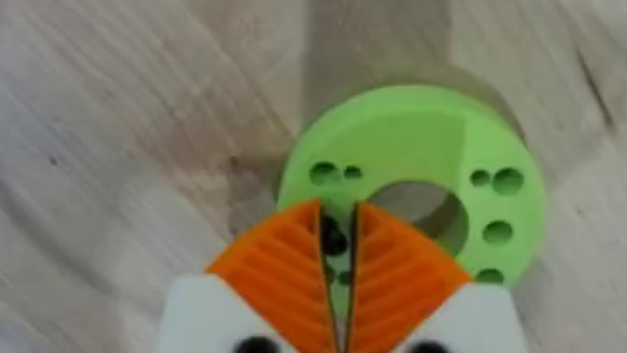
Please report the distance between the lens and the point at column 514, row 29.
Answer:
193 mm
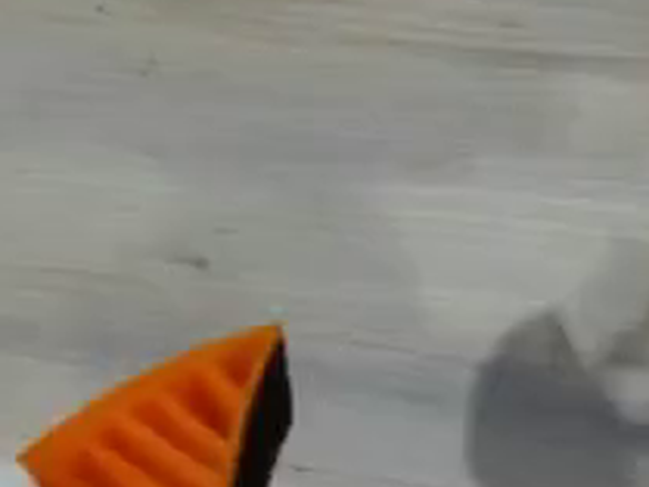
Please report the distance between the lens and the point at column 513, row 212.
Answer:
358 mm
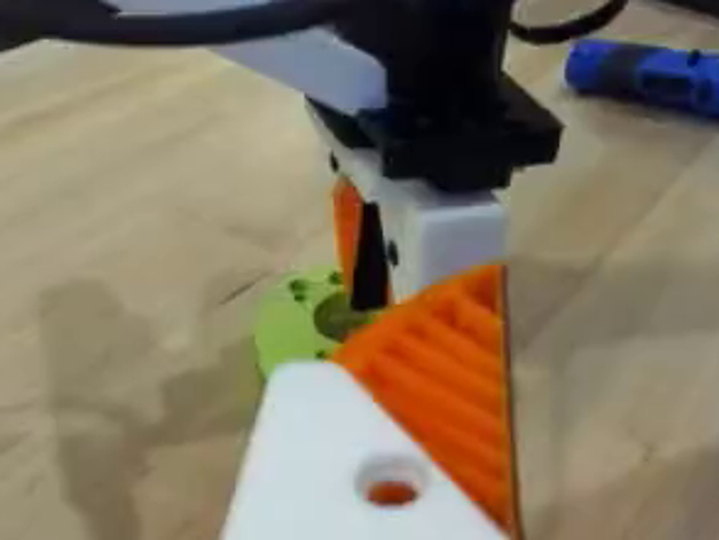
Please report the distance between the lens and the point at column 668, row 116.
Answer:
610 mm
